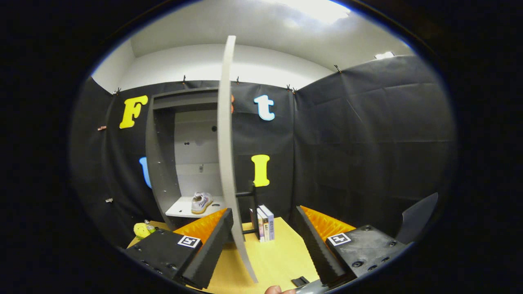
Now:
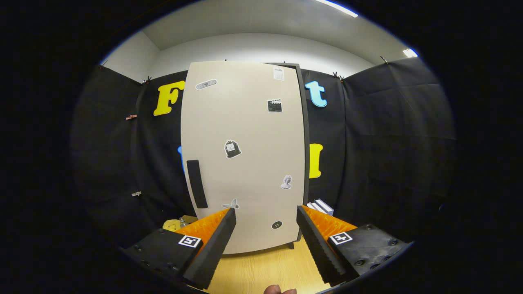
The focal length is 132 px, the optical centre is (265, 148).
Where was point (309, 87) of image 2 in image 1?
[258, 102]
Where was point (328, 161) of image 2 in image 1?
[276, 170]
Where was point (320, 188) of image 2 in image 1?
[267, 195]
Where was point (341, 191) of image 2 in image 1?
[293, 198]
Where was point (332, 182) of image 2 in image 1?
[281, 189]
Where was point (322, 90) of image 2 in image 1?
[271, 103]
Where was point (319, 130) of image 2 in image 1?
[266, 141]
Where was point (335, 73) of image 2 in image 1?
[288, 85]
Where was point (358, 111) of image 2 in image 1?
[306, 122]
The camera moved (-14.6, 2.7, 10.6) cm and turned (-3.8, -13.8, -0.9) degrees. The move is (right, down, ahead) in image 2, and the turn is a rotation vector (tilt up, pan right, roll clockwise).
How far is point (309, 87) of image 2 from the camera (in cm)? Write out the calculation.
In image 1: (258, 102)
Lens distortion: too large to triangulate
Depth ~ 85.1 cm
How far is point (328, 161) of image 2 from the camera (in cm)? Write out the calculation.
In image 1: (276, 170)
Lens distortion: too large to triangulate
Depth ~ 89.0 cm
